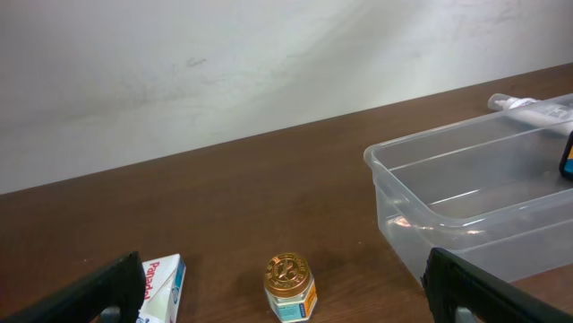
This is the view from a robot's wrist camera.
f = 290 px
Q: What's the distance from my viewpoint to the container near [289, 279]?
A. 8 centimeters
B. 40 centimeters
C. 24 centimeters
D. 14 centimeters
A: C. 24 centimeters
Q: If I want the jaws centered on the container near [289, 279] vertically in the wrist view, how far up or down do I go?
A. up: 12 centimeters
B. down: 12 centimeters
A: B. down: 12 centimeters
